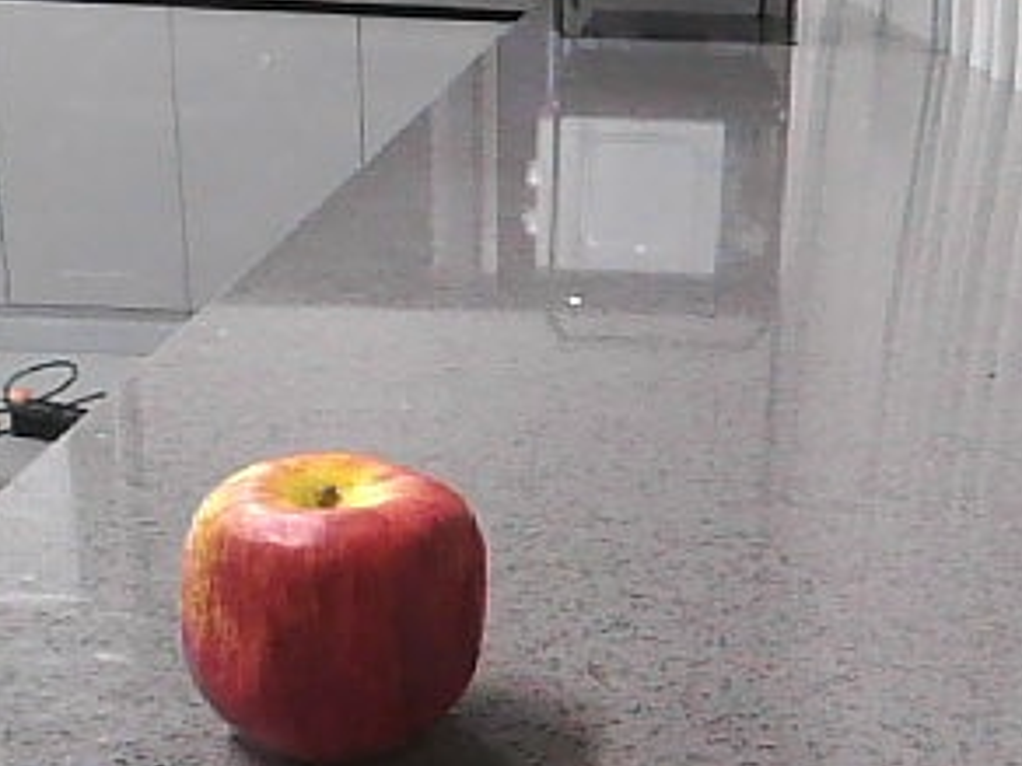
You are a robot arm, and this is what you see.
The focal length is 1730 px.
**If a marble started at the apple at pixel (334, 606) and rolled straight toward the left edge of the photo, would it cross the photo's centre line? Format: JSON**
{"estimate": "no"}

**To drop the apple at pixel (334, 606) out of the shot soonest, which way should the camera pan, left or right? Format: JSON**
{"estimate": "right"}

